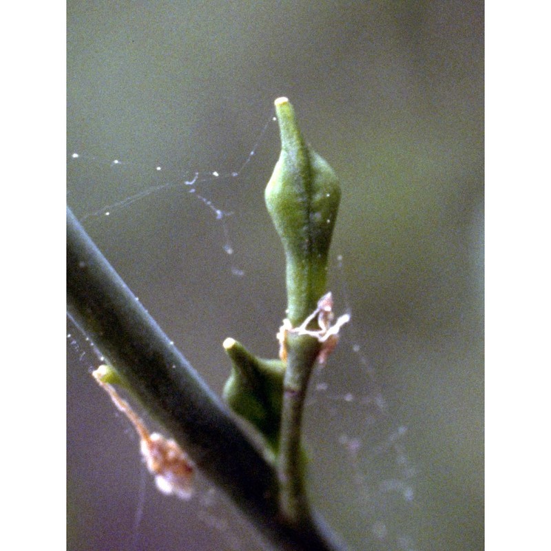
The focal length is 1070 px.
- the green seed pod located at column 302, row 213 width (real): 3 millimetres
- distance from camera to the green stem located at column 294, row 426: 58 millimetres
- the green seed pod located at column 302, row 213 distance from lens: 55 millimetres
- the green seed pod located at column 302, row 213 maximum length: 12 millimetres
